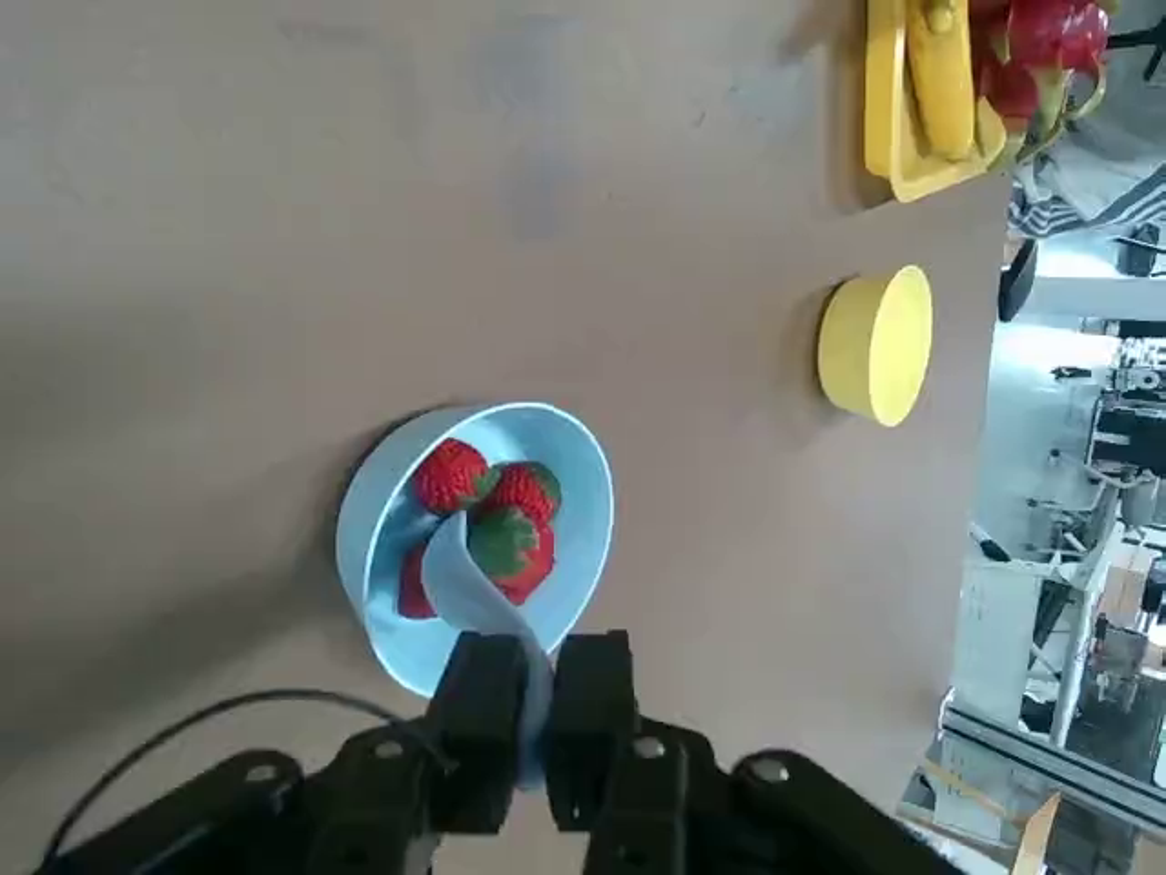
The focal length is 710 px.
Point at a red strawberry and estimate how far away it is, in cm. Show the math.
Pixel: (452, 474)
Edge pixels: (424, 507), (477, 454)
Span in the image = √((477 − 424)² + (507 − 454)²) = 75 px
Real span ≈ 2.9 cm
Distance from the camera = focal length × real span ÷ span in the image = 710 × 2.9 ÷ 75 = 27.5 cm
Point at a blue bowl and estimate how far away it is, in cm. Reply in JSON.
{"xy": [580, 478], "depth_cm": 31.0}
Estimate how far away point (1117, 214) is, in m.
1.106
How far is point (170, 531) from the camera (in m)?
0.228
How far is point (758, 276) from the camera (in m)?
0.448
